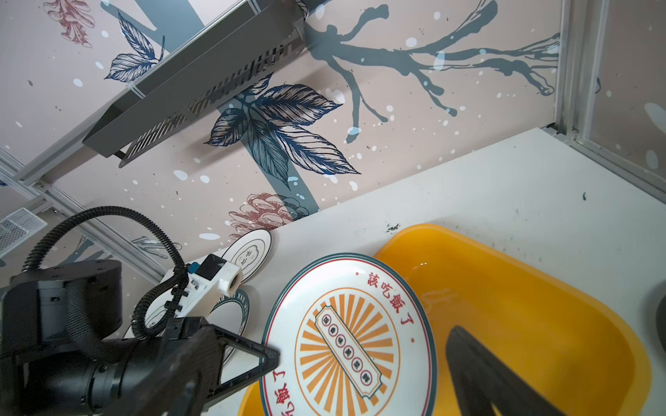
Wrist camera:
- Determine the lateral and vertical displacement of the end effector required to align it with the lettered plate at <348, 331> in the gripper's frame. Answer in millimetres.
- Right 16mm, down 133mm.
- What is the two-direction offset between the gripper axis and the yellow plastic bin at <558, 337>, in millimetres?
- Right 237mm, down 136mm.
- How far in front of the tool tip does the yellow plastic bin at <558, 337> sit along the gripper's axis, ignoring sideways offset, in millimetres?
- Around 100mm.
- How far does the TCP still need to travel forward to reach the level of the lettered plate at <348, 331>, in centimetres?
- Around 10.3cm.
